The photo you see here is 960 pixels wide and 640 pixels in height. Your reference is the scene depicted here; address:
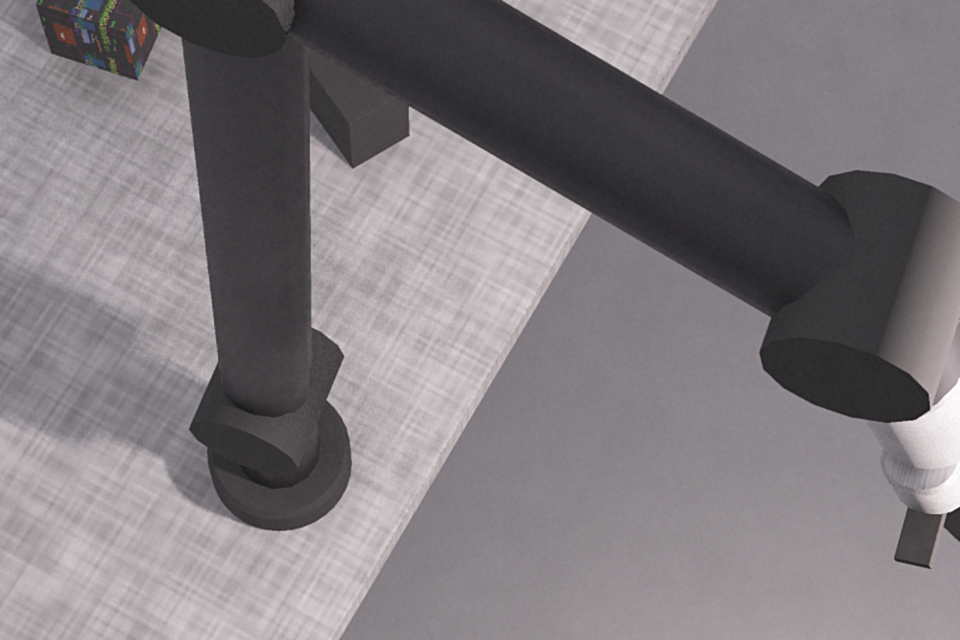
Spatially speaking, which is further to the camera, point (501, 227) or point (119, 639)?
point (501, 227)

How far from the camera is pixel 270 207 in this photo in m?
1.22

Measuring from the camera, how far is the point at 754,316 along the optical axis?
2502 mm

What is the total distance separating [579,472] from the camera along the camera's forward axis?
2.44m

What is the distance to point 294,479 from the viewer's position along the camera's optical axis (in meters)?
1.65

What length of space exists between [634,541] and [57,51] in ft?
2.85

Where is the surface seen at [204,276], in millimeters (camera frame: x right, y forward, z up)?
(-201, 1756, 32)

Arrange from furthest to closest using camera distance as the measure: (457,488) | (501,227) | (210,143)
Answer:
(457,488) > (501,227) > (210,143)

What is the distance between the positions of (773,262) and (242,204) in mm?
320

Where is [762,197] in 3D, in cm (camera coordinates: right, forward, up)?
(11.8, 100.7, 5.1)

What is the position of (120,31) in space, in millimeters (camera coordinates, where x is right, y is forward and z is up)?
(-261, 1746, 209)

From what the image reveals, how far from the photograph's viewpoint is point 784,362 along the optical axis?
1029mm

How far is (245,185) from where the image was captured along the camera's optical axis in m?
1.19

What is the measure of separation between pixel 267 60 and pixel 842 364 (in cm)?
28.8

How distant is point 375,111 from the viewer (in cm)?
172.9

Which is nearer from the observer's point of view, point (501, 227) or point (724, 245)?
point (724, 245)

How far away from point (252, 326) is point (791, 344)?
17.62 inches

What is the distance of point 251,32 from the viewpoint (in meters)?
1.00

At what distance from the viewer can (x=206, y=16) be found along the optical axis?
100.6 cm

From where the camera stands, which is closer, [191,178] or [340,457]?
[340,457]

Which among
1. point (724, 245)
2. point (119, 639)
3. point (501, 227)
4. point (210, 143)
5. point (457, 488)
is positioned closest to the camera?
point (724, 245)

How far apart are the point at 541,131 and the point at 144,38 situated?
854 millimetres

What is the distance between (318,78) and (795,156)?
95.3cm
